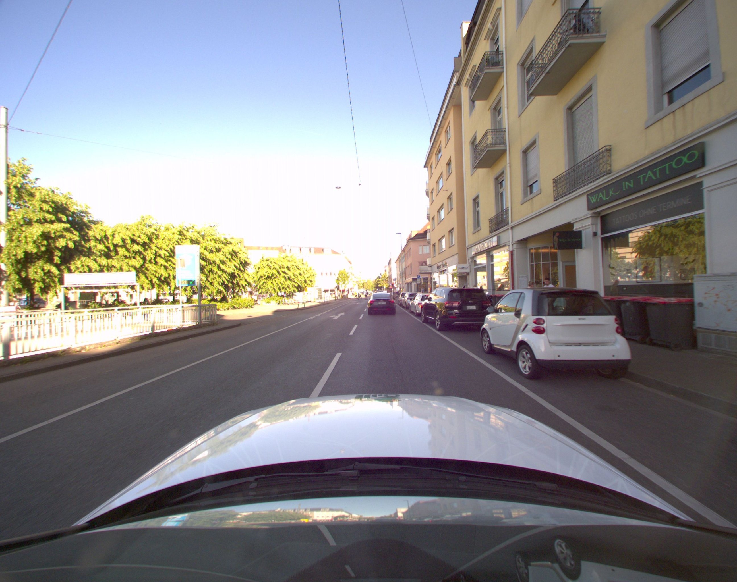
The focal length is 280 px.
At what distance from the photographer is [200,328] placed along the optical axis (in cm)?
1300

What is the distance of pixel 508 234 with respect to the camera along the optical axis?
14.2 m

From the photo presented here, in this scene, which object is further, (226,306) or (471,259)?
(226,306)

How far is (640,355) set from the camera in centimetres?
549

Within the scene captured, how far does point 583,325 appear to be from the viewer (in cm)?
447

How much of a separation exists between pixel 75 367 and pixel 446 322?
10198 millimetres

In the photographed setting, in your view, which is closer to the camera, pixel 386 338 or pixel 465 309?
pixel 386 338

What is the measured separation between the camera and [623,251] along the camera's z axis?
10170mm

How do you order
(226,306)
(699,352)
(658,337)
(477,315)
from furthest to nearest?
(226,306) > (477,315) > (658,337) > (699,352)

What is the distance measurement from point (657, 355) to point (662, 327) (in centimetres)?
81

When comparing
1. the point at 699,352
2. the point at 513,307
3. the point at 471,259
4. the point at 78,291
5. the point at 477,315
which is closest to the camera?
the point at 513,307

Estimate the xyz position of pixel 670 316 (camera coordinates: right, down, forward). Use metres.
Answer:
(6.16, 0.56, 5.73)

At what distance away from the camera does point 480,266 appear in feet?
61.4

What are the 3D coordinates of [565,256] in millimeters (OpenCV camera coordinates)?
(8607, -1449, 12374)

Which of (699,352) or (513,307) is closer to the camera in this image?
(513,307)

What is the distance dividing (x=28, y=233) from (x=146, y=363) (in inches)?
561

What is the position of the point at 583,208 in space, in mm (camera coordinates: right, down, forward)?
(6877, -2604, 9015)

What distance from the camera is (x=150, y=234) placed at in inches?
793

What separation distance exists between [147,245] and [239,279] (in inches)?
357

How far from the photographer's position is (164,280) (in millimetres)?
20780

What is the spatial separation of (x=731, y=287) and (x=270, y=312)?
25.5 meters

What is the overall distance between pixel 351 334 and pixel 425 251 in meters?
44.5

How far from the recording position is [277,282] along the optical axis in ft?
115
